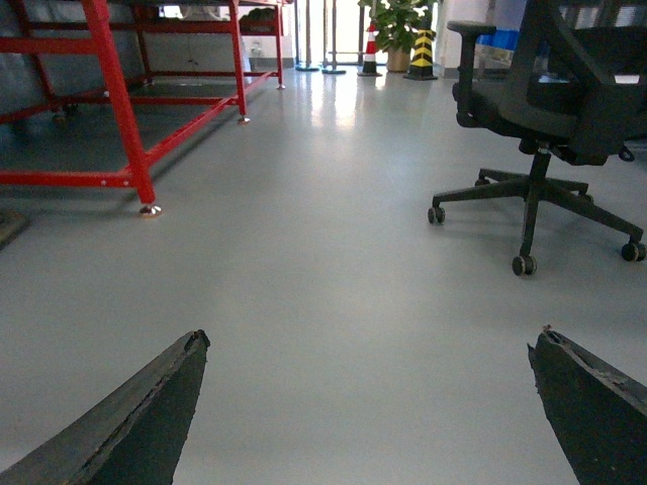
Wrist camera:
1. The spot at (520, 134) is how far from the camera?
Roughly 110.5 cm
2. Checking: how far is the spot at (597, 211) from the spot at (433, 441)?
Roughly 96.4 cm
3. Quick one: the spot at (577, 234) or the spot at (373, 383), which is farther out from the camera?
The spot at (577, 234)
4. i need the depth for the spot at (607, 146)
Roughly 101.6 cm
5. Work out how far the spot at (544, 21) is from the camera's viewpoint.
Roughly 95.8 cm
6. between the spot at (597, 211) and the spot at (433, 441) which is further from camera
The spot at (597, 211)
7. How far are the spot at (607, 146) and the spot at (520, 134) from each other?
Roughly 20.6 cm
